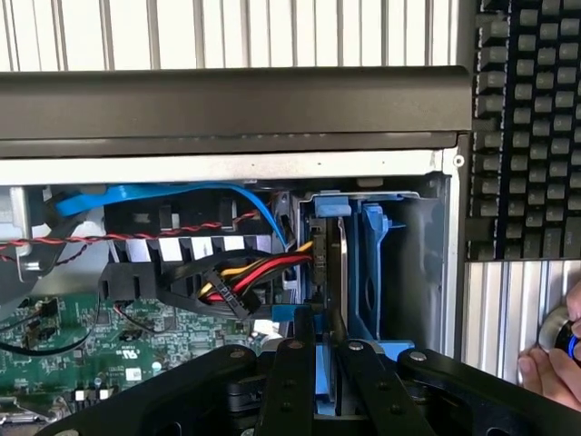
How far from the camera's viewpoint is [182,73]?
152mm

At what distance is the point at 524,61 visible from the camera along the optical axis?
28.7 cm

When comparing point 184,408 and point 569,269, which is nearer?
point 184,408

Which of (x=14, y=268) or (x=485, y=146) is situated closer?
(x=14, y=268)

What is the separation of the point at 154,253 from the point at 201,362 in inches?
5.86

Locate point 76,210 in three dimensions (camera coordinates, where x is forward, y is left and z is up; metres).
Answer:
(0.171, 0.103, 0.006)

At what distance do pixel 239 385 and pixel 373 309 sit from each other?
0.424 feet

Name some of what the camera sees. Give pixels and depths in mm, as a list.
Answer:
- disk [328,262]: 178 mm
- keyboard [526,117]: 292 mm

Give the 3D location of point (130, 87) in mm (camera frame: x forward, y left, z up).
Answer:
(148, 67, 56)

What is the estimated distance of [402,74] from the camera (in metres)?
0.155

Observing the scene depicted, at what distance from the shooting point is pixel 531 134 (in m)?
0.297

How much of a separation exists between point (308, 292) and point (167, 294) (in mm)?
99

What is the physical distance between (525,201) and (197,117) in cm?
28.7

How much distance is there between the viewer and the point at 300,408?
7.4cm

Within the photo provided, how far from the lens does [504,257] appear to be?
31.0 centimetres

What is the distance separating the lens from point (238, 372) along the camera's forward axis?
9.8 cm

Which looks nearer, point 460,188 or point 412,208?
point 460,188

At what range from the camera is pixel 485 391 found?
0.281 ft
